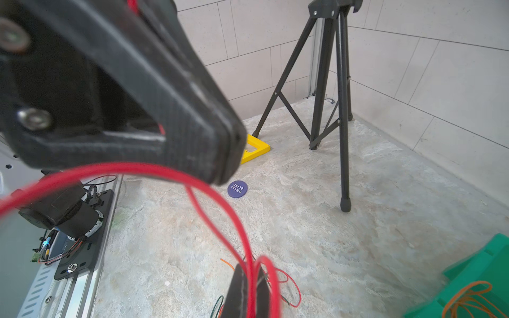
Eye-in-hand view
How does the arm need to move the fingertips, in the gripper frame, to reach the tripod? Measure in centimeters. Answer in a sentence. -> I'd say 12.6 cm right, 16.6 cm up and 27.4 cm forward.
How far is it from the fingertips to the yellow wedge-shaped plate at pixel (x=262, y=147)? Measure in centimeters. Answer in a sentence. -> It measures 43.2 cm.
Do you know how far the fingertips are from the purple sticker? Measure in centimeters. Answer in a sentence. -> It measures 34.6 cm.
